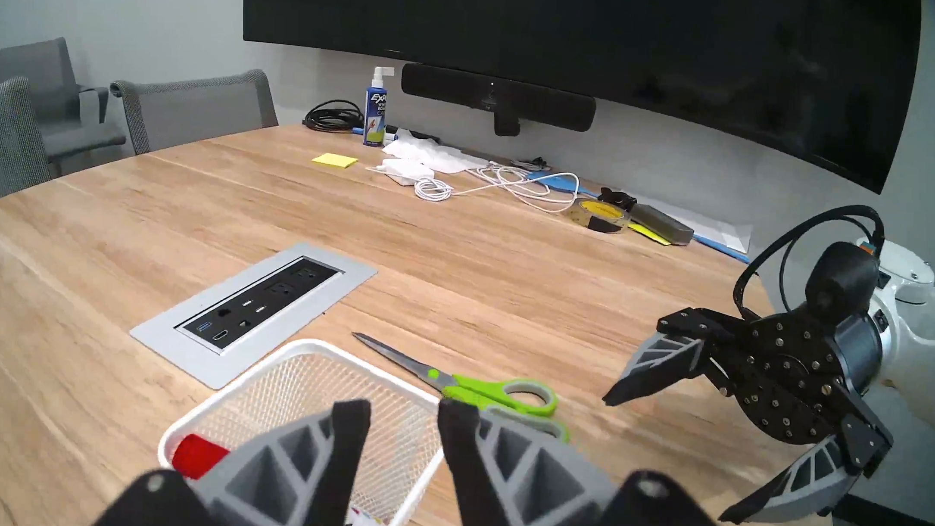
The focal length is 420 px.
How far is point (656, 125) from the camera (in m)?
0.92
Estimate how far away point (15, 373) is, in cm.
29.3
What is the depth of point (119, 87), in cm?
75.6
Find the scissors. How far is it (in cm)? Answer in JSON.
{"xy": [538, 413], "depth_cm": 32.9}
